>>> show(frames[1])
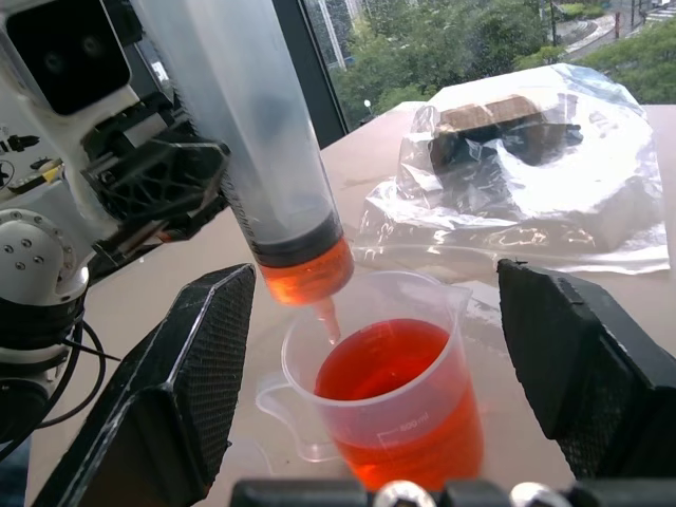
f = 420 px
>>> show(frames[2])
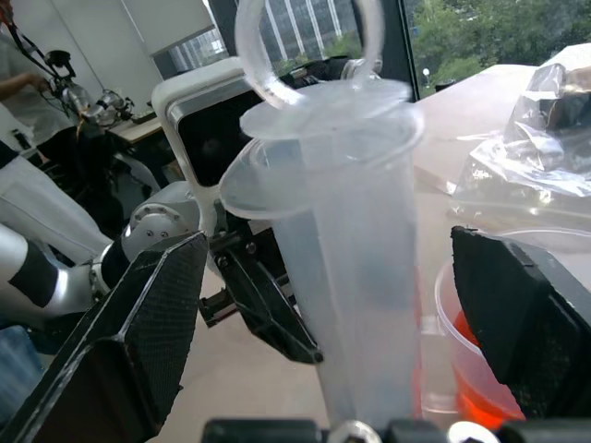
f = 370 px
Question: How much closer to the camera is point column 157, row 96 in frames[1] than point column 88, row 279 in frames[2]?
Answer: 13.7 cm.

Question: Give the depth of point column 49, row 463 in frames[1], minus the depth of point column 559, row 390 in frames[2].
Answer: 28.6 cm.

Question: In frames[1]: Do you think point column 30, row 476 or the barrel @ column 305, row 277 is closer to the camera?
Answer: The barrel @ column 305, row 277.

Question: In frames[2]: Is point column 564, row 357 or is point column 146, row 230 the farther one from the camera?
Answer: Point column 146, row 230.

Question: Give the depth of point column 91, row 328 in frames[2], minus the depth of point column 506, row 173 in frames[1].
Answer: -33.4 cm.

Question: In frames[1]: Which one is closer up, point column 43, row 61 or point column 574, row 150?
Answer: Point column 43, row 61.

